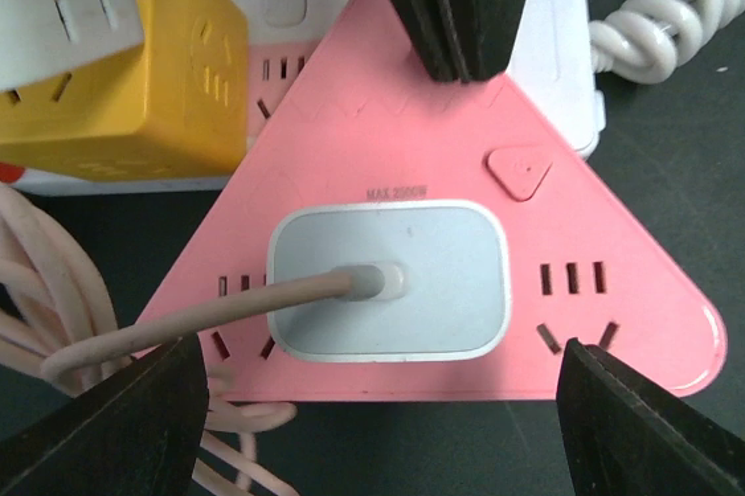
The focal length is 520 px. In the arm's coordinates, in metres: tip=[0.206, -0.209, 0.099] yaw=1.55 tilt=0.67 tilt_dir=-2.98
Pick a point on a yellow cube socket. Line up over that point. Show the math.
Yellow cube socket: pixel (185, 106)
Spot straight below the gripper: (382, 371)
Gap right in the picture ≈ -0.054 m
Gap up in the picture ≈ 0.062 m
Picture right, in the arm's axes = (cos(yaw), sin(yaw)) = (cos(1.55), sin(1.55)) = (0.021, 1.000)
Picture up, in the arm's axes = (-sin(yaw), cos(yaw)) = (-1.000, 0.021)
Move = gap right · picture right + gap up · picture up = -0.054 · (0.021, 1.000) + 0.062 · (-1.000, 0.021) = (-0.063, -0.053) m
Target = tip + move = (0.206, -0.209) + (-0.063, -0.053) = (0.143, -0.262) m
Length of the move = √((-0.063)² + (-0.053)²) = 0.082 m
Already lined up (within 0.02 m)? 0.082 ≥ 0.02, so no
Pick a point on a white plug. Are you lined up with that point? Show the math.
White plug: pixel (392, 281)
Spot straight below the gripper: (382, 371)
Gap right in the picture ≈ 0.004 m
Gap up in the picture ≈ 0.015 m
Picture right, in the arm's axes = (cos(yaw), sin(yaw)) = (cos(1.55), sin(1.55)) = (0.021, 1.000)
Picture up, in the arm's axes = (-sin(yaw), cos(yaw)) = (-1.000, 0.021)
Move = gap right · picture right + gap up · picture up = 0.004 · (0.021, 1.000) + 0.015 · (-1.000, 0.021) = (-0.015, 0.004) m
Target = tip + move = (0.206, -0.209) + (-0.015, 0.004) = (0.191, -0.205) m
Length of the move = √((-0.015)² + 0.004²) = 0.016 m
Lined up (within 0.02 m)? 0.016 < 0.02, so yes
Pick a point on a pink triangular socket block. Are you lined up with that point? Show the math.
Pink triangular socket block: pixel (518, 254)
Spot straight below the gripper: (382, 371)
Gap right in the picture ≈ 0.030 m
Gap up in the picture ≈ 0.024 m
Picture right, in the arm's axes = (cos(yaw), sin(yaw)) = (cos(1.55), sin(1.55)) = (0.021, 1.000)
Picture up, in the arm's axes = (-sin(yaw), cos(yaw)) = (-1.000, 0.021)
Move = gap right · picture right + gap up · picture up = 0.030 · (0.021, 1.000) + 0.024 · (-1.000, 0.021) = (-0.023, 0.031) m
Target = tip + move = (0.206, -0.209) + (-0.023, 0.031) = (0.183, -0.178) m
Length of the move = √((-0.023)² + 0.031²) = 0.039 m
Lined up (within 0.02 m)? 0.039 ≥ 0.02, so no
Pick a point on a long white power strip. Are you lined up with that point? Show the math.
Long white power strip: pixel (556, 16)
Spot straight below the gripper: (382, 371)
Gap right in the picture ≈ 0.049 m
Gap up in the picture ≈ 0.103 m
Picture right, in the arm's axes = (cos(yaw), sin(yaw)) = (cos(1.55), sin(1.55)) = (0.021, 1.000)
Picture up, in the arm's axes = (-sin(yaw), cos(yaw)) = (-1.000, 0.021)
Move = gap right · picture right + gap up · picture up = 0.049 · (0.021, 1.000) + 0.103 · (-1.000, 0.021) = (-0.102, 0.051) m
Target = tip + move = (0.206, -0.209) + (-0.102, 0.051) = (0.104, -0.158) m
Length of the move = √((-0.102)² + 0.051²) = 0.114 m
Lined up (within 0.02 m)? 0.114 ≥ 0.02, so no
